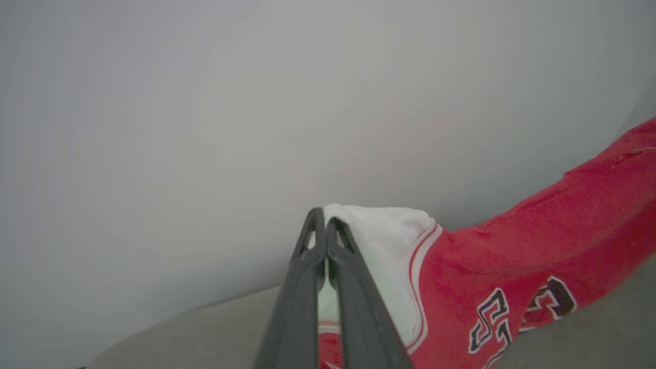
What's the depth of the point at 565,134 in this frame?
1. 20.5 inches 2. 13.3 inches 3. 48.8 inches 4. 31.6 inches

2. 13.3 inches

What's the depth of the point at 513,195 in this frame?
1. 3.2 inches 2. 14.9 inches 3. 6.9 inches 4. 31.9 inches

2. 14.9 inches

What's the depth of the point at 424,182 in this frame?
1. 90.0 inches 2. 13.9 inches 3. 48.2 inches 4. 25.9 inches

2. 13.9 inches

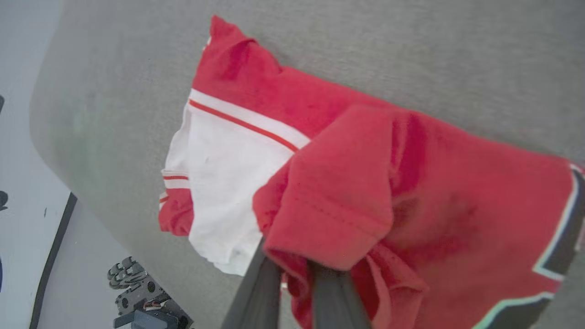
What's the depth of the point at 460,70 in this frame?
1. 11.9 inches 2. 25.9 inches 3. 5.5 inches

3. 5.5 inches

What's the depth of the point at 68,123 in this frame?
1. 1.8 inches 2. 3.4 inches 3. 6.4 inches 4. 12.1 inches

4. 12.1 inches

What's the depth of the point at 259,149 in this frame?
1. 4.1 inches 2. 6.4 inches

2. 6.4 inches

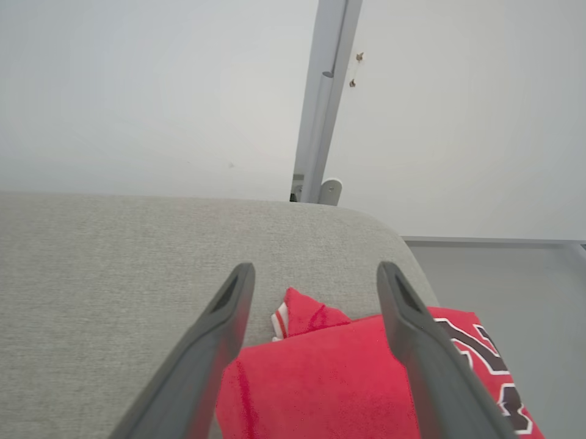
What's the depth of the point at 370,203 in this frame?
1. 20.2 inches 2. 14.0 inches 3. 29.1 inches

3. 29.1 inches

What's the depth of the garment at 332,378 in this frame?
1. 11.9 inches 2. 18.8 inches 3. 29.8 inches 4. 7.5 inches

4. 7.5 inches

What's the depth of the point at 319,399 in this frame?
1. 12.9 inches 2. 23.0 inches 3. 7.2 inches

3. 7.2 inches

